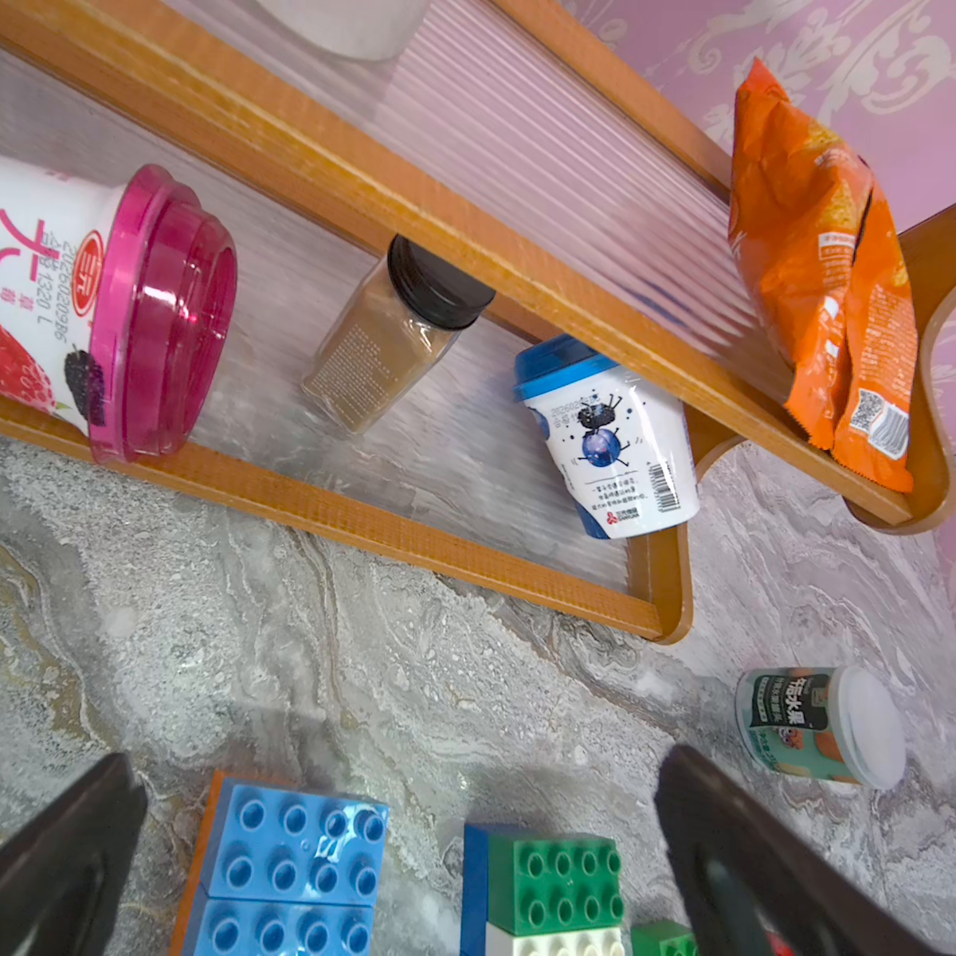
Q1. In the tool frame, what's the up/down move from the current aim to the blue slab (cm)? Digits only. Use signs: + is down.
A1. 11.3

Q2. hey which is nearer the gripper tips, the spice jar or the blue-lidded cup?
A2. spice jar

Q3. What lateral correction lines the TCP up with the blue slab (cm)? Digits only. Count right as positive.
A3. -4.0

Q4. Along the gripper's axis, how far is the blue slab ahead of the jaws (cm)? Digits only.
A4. 4.8

